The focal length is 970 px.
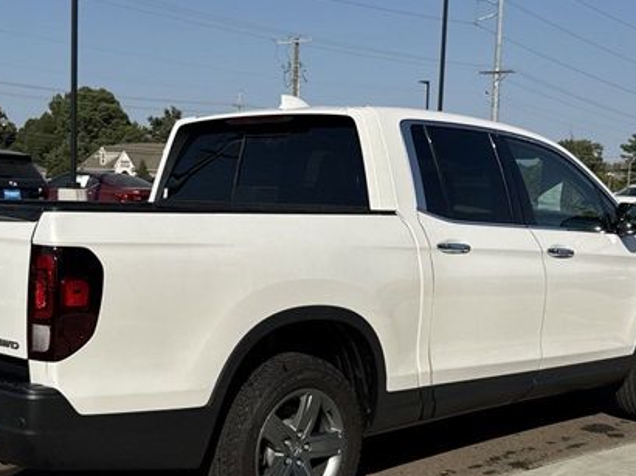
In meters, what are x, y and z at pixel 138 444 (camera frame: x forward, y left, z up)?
(3.63, 0.68, -0.78)

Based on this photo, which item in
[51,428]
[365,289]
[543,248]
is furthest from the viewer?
[543,248]

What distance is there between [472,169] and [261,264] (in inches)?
68.0

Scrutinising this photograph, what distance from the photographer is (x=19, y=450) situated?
3.42m

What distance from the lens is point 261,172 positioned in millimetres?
5298

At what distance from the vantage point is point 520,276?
17.1 ft

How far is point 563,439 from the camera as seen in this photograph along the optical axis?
20.1ft

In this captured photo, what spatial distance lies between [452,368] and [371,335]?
25.5 inches

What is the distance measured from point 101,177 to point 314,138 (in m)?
22.7

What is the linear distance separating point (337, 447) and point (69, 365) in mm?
1423

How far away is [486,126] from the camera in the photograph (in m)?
5.38

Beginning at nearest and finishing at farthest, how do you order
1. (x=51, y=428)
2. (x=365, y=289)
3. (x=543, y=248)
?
(x=51, y=428) → (x=365, y=289) → (x=543, y=248)

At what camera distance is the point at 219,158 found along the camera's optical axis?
18.2ft

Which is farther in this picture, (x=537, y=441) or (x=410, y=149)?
(x=537, y=441)

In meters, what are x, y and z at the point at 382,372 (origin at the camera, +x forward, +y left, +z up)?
(4.48, -0.30, -0.63)

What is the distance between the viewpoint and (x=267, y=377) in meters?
4.03

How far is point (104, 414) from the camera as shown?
3.51 m

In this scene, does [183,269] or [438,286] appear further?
[438,286]

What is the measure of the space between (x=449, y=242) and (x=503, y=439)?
189 centimetres

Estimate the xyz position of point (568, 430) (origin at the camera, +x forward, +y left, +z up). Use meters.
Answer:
(6.38, -1.64, -1.26)

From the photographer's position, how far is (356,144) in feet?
16.0

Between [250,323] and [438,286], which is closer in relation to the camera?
[250,323]

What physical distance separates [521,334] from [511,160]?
3.18 ft
